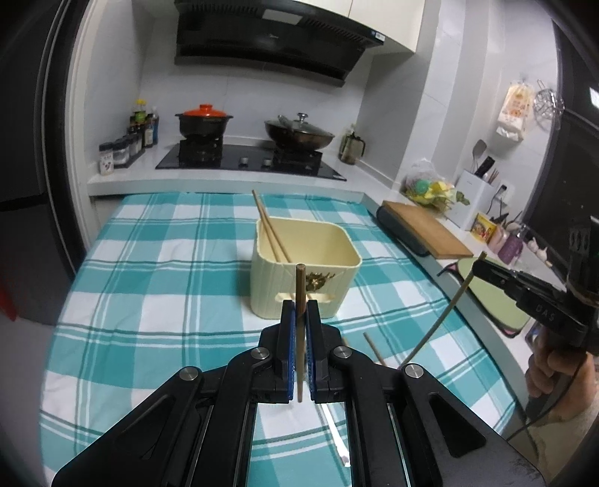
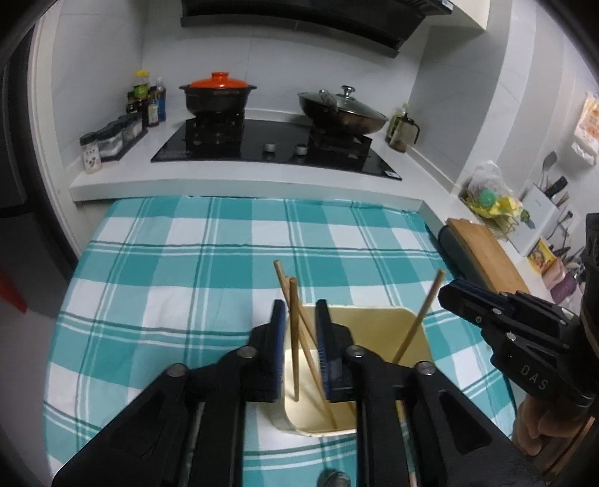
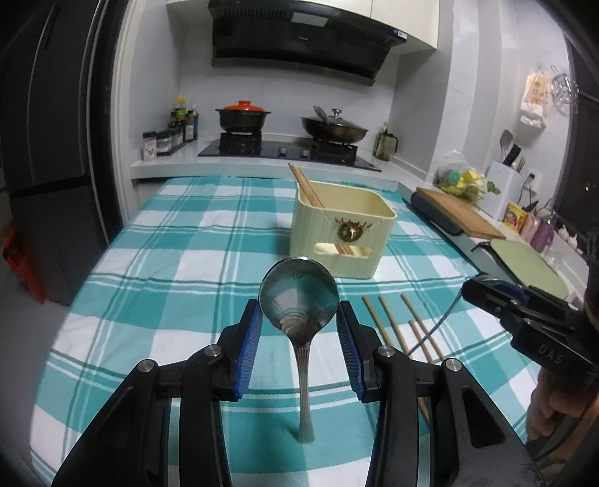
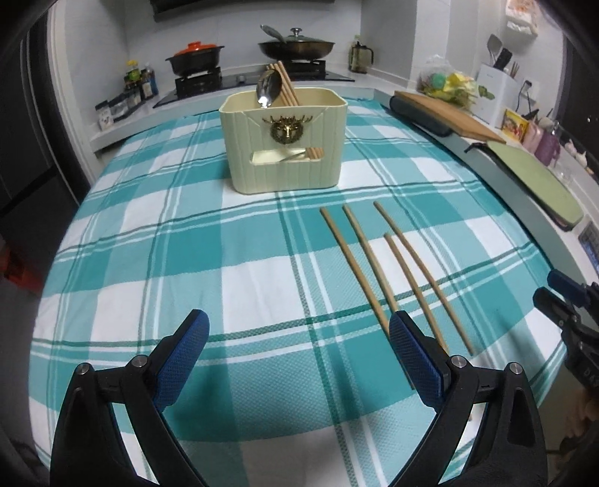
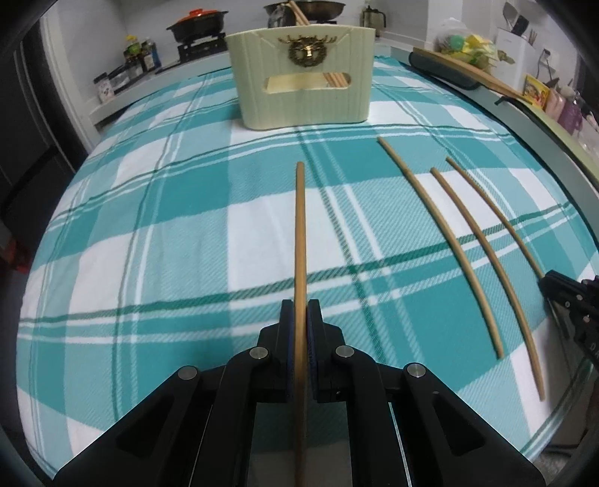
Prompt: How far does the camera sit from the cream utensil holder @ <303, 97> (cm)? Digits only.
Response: 21.4

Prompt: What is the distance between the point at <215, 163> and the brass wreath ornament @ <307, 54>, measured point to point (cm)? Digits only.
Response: 14.8

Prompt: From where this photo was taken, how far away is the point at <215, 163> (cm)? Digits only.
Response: 21.4

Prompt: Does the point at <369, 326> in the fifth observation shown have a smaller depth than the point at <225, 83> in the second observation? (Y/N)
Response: Y

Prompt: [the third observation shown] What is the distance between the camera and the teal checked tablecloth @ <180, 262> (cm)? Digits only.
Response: 36.1

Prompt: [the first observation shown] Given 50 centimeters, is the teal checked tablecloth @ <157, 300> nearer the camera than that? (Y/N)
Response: Y

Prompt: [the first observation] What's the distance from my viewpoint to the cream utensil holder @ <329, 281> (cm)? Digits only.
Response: 33.8

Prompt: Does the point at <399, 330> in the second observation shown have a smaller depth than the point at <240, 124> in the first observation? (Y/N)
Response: Y

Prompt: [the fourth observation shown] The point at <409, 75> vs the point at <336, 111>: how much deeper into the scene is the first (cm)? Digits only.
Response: 43.8

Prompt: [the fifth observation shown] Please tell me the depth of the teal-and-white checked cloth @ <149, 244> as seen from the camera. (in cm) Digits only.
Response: 16.2

